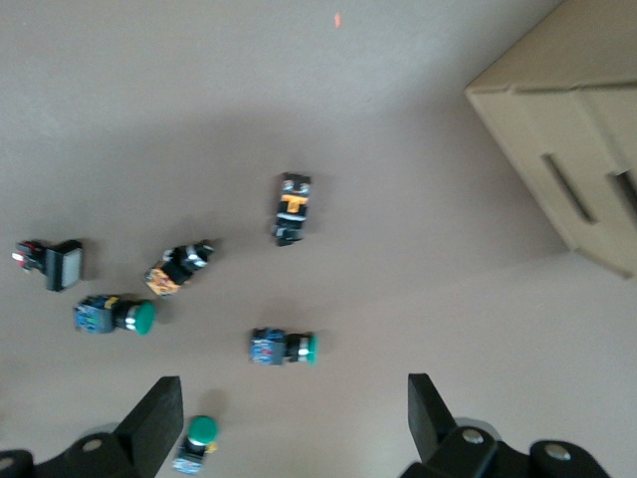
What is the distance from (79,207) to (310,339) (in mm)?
298

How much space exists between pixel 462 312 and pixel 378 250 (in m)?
0.141

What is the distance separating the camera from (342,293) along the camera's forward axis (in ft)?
1.529

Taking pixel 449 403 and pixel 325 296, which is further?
pixel 449 403

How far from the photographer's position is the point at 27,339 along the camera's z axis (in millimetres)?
462

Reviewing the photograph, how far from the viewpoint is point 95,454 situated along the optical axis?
99 millimetres

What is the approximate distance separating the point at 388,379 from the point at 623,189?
0.352 meters

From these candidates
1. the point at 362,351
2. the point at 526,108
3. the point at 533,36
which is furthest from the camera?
the point at 362,351

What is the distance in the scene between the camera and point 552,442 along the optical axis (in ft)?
0.326

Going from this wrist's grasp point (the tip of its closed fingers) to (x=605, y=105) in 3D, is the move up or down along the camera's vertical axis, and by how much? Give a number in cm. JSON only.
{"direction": "up", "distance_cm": 13.9}

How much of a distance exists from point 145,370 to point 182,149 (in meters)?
0.286

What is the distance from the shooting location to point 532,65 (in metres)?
0.303

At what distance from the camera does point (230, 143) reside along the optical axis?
0.399m

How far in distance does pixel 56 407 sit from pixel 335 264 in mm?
413

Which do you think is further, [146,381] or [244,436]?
[244,436]

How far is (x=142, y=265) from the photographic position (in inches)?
17.29

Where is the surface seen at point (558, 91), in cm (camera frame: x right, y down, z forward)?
(15.8, -9.9, 25.3)

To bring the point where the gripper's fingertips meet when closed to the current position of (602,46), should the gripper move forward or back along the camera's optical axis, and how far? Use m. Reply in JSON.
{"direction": "forward", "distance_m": 0.077}

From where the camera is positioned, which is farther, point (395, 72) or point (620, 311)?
point (620, 311)

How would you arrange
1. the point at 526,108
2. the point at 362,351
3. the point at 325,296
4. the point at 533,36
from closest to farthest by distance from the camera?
the point at 526,108 → the point at 533,36 → the point at 325,296 → the point at 362,351

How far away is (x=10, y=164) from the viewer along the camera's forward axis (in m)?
0.393

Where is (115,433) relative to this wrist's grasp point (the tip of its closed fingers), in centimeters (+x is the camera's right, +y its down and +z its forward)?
(-5.1, -0.2, -4.9)

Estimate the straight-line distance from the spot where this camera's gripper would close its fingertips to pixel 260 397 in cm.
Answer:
38.6

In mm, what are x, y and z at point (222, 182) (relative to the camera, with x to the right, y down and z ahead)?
(-105, -62, 412)

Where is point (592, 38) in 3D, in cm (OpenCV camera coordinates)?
(18.4, -13.7, 25.9)

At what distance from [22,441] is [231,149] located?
0.490 metres

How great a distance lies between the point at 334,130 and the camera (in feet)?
1.316
